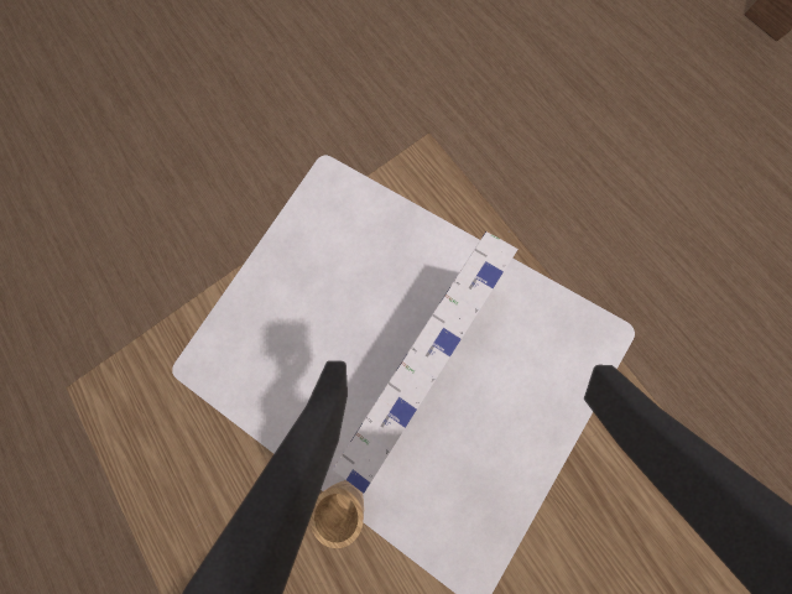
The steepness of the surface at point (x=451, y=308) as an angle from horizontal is 0 deg.
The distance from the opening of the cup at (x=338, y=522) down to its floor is 46mm.
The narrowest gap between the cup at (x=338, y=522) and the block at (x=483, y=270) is 44mm.
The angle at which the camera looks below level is 79 deg.
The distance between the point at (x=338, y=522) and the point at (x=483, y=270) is 287mm.
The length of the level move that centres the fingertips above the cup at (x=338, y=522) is 173mm.
